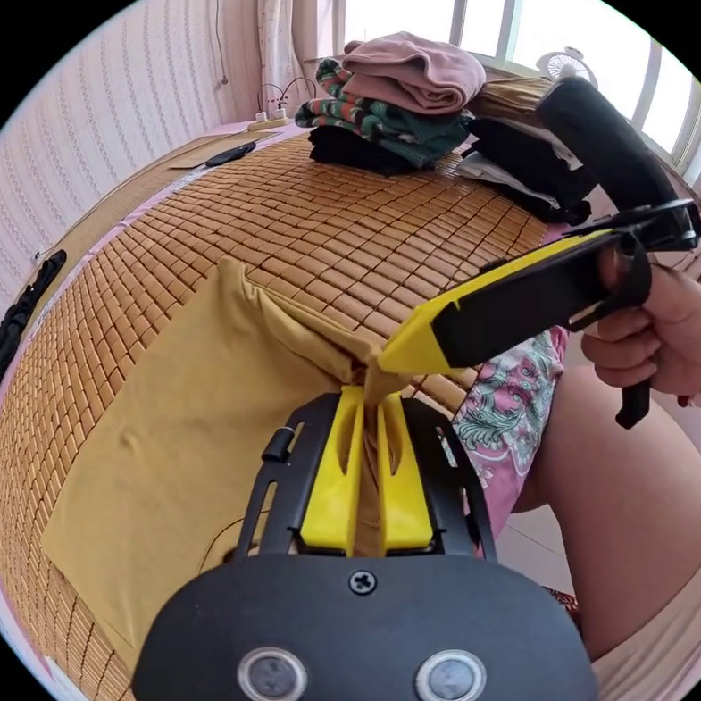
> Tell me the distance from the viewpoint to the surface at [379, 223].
36.0cm
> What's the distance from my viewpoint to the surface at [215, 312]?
26.2cm
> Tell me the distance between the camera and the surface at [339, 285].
29.1cm
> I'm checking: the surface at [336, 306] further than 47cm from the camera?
no
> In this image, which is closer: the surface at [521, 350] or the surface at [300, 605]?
the surface at [300, 605]
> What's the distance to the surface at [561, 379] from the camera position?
24.4cm
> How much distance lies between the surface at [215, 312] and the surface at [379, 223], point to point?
26.1cm
